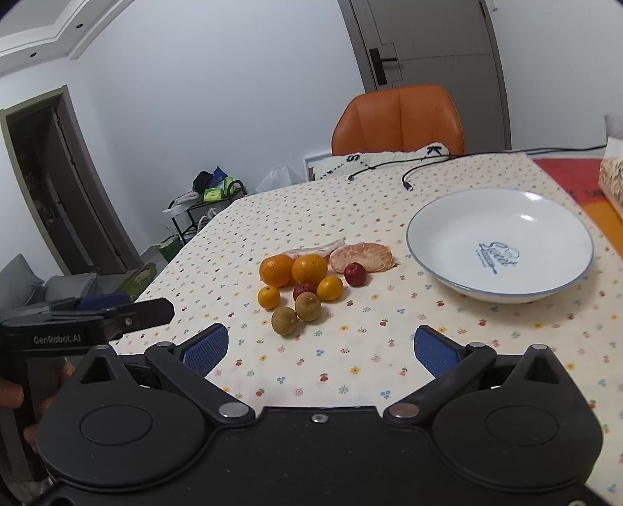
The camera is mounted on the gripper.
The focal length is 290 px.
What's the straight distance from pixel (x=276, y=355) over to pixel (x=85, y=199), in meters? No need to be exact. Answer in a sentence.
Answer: I get 3.0 meters.
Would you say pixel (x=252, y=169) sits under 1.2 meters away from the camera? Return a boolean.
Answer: False
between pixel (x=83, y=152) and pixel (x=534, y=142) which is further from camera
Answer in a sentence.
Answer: Pixel (x=83, y=152), it's more distant.
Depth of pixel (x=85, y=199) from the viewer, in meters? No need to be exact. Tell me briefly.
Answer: Maybe 2.1 meters.
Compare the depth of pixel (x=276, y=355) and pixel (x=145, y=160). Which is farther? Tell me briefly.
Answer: pixel (x=145, y=160)
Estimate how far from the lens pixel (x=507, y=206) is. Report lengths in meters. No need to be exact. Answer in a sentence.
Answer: It's roughly 0.3 meters from the lens.
